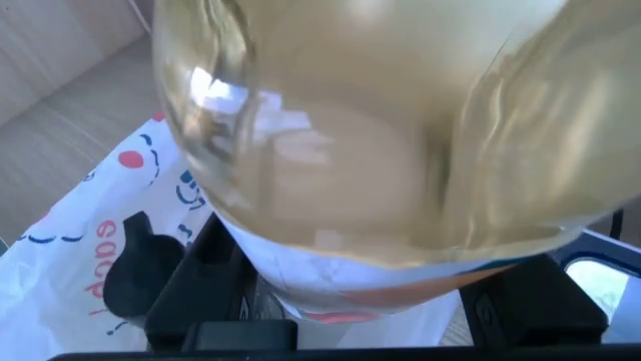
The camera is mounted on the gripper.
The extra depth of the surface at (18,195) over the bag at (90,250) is 7.4 in.
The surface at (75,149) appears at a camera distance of 16.0 in.
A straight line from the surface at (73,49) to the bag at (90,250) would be 17.3 in long.
